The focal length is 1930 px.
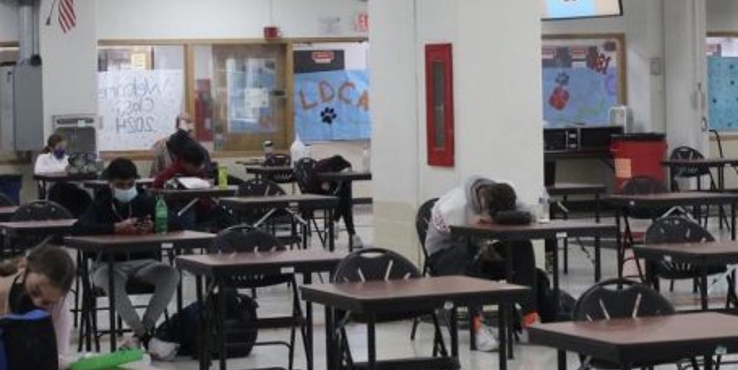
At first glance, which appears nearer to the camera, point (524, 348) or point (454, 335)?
point (454, 335)

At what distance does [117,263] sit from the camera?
38.0 feet

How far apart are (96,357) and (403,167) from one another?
8.51 meters

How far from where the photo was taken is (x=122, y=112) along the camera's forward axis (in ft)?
74.1

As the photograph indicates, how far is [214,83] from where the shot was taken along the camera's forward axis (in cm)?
2309

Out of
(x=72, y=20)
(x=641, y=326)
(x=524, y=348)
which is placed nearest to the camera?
(x=641, y=326)

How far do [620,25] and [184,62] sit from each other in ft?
18.1

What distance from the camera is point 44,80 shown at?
21.7 m

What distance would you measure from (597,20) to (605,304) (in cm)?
1747

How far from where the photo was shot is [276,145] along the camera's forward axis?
2339 cm

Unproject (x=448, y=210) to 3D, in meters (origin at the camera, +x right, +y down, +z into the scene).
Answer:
(0.49, 0.15, 11.83)

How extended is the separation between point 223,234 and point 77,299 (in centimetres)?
223

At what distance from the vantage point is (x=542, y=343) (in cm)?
679

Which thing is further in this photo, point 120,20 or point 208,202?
point 120,20

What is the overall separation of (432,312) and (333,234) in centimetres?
892

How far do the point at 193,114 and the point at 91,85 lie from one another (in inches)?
61.1

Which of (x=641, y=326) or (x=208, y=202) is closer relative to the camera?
(x=641, y=326)

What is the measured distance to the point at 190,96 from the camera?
22.9m

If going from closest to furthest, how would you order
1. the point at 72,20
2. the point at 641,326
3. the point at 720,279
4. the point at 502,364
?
the point at 641,326 → the point at 502,364 → the point at 720,279 → the point at 72,20

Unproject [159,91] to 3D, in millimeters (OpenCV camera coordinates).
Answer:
(-2452, -1095, 22799)

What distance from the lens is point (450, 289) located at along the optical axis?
323 inches

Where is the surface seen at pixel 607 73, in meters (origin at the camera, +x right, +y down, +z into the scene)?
(3.02, -1.41, 24.34)

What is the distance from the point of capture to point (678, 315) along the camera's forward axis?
7.13m
